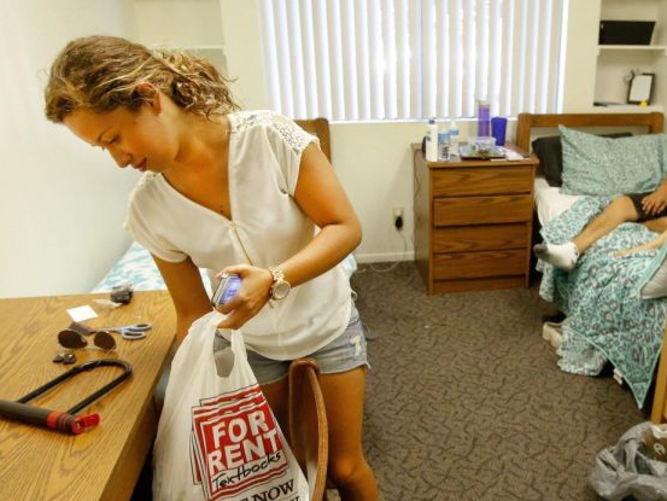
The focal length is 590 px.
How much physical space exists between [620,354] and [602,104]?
6.74 feet

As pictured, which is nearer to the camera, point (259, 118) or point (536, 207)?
point (259, 118)

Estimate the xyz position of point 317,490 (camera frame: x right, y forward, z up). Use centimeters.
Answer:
(-2, 65, -27)

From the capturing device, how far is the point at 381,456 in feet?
6.57

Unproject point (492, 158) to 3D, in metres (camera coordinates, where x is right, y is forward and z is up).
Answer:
(0.86, 3.15, 0.49)

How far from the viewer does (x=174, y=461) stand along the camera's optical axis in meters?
1.01

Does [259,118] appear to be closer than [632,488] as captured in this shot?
Yes

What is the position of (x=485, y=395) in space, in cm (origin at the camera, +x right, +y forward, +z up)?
(62, 231, -59)

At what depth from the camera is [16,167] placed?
201 cm

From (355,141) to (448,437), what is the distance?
2.11m

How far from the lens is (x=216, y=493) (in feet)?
3.22

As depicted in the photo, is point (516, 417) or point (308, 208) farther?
point (516, 417)

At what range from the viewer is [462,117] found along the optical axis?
146 inches

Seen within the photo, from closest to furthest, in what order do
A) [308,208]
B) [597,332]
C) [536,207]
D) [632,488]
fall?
[308,208]
[632,488]
[597,332]
[536,207]

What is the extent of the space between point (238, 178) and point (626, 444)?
140cm

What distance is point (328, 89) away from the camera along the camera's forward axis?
144 inches

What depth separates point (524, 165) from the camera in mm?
3104

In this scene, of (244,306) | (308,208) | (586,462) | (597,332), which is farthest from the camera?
(597,332)

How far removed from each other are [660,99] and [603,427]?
2.47m

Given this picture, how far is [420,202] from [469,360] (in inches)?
47.0

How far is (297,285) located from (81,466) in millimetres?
445

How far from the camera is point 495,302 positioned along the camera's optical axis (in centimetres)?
317

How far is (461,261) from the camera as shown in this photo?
10.7ft
